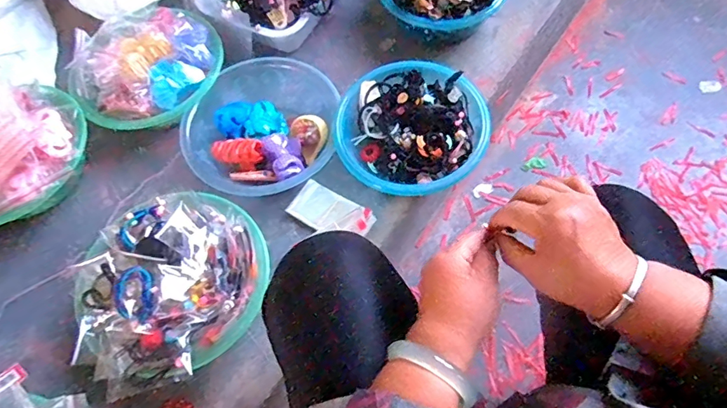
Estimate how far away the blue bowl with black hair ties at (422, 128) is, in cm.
72.0
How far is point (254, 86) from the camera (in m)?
0.70
